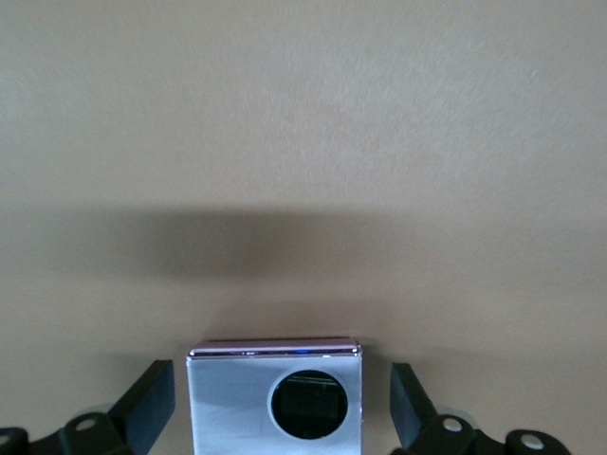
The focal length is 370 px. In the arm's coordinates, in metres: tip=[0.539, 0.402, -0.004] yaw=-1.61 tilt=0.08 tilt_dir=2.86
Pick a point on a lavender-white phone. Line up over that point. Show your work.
Lavender-white phone: pixel (237, 408)
Going straight down, the gripper lands at: (283, 370)
Gap right in the picture ≈ -0.019 m
Gap up in the picture ≈ -0.011 m
Picture right, in the arm's axes = (cos(yaw), sin(yaw)) = (cos(-1.61), sin(-1.61)) = (-0.039, -0.999)
Picture up, in the arm's axes = (-sin(yaw), cos(yaw)) = (0.999, -0.039)
Move = gap right × picture right + gap up × picture up = -0.019 × (-0.039, -0.999) + (-0.011) × (0.999, -0.039) = (-0.010, 0.019) m
New position = tip + move = (0.539, 0.402) + (-0.010, 0.019) = (0.529, 0.421) m
Distance to move = √((-0.010)² + 0.019²) = 0.021 m
Lined up to begin with (within 0.02 m)? 0.021 ≥ 0.02, so no
